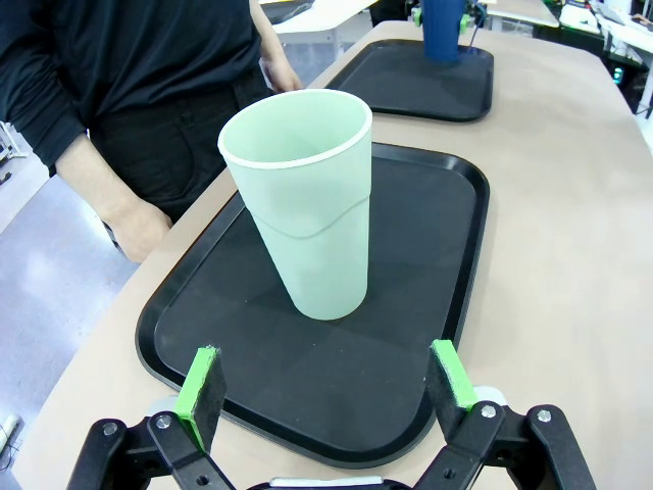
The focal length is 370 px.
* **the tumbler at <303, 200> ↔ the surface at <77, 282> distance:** 2.001m
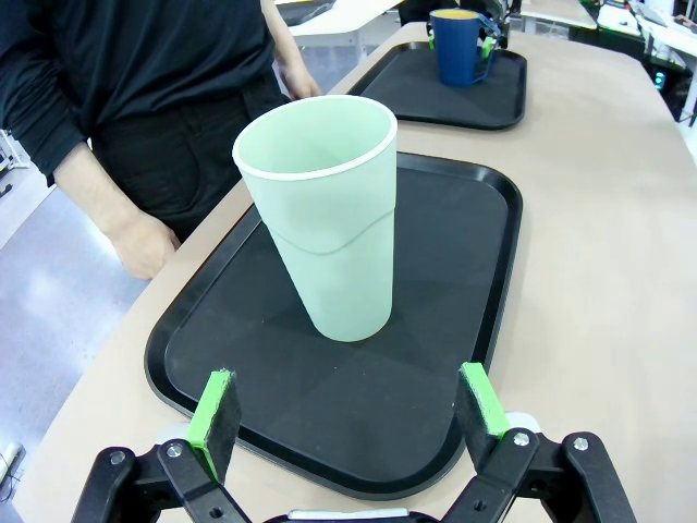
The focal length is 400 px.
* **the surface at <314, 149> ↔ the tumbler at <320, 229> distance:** 0.068m
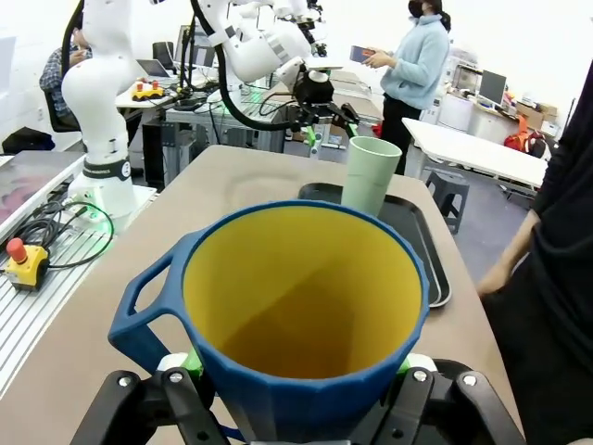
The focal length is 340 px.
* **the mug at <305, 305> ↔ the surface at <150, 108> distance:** 1.863m
